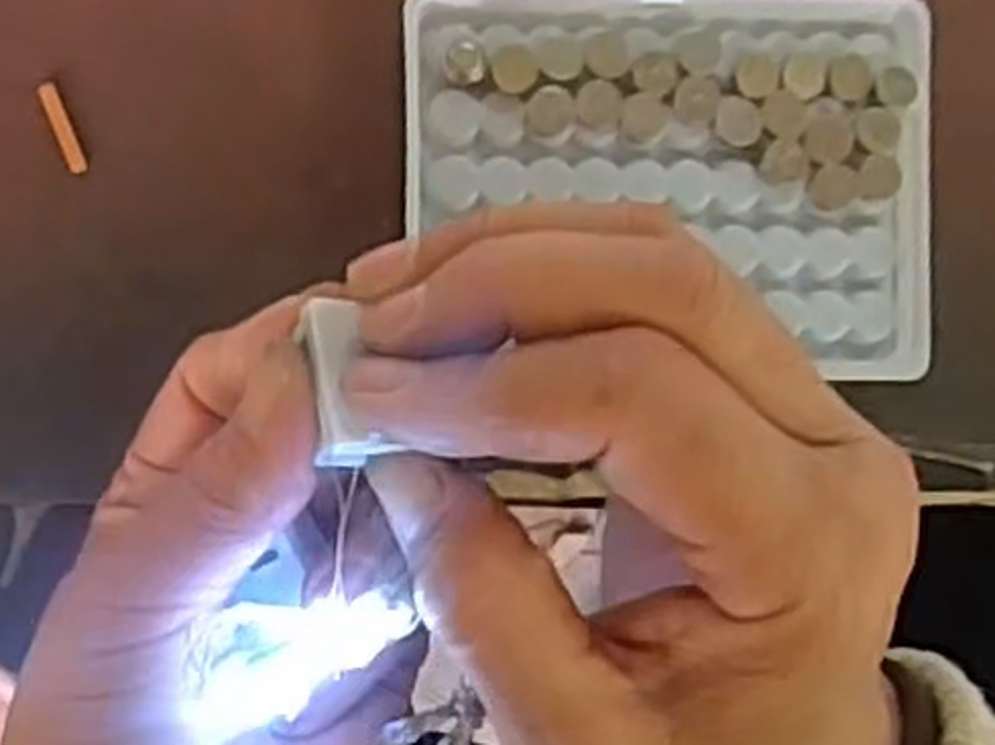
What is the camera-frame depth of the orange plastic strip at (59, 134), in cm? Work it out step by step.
Edges: (43, 81), (82, 177)
Real size across the line of sight ≈ 2.5 cm
Size in the image = sqrt((82 - 43)^2 + (177 - 81)^2) = 104 px
Focal length ≈ 1400 px
Depth = focal length * real size / size in the image = 1400 * 2.5 / 104 = 33.7 cm
